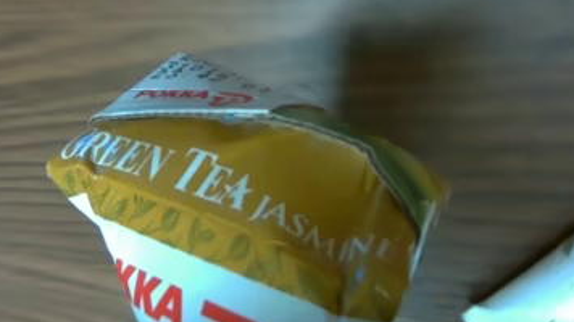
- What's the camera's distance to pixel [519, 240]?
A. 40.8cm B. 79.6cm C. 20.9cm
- C.
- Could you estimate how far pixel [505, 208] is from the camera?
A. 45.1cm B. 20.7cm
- B.
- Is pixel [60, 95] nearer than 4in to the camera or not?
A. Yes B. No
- B.
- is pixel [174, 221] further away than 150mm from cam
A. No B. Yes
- A.
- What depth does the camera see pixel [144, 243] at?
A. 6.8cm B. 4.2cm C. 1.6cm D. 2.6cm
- A.
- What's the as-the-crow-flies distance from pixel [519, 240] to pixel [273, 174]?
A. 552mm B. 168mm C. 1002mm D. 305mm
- B.
